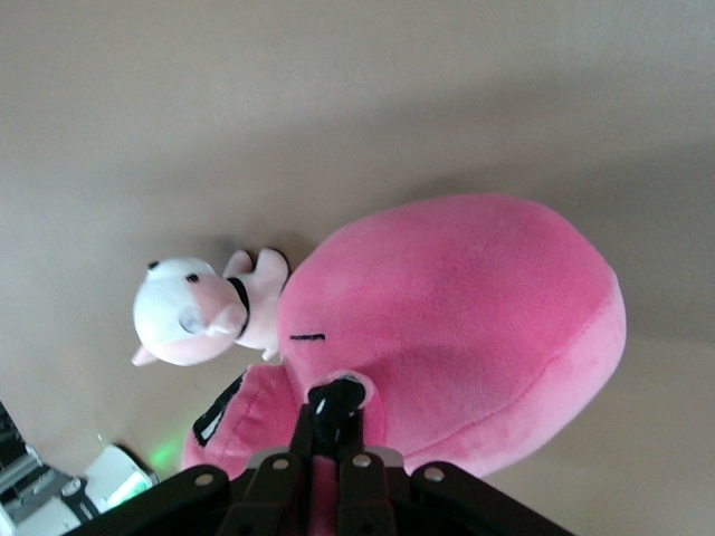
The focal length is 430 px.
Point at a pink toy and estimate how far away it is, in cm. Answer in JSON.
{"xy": [192, 313], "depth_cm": 41.3}
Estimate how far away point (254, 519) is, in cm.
8.8
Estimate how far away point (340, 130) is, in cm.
42.2
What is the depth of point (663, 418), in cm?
38.6
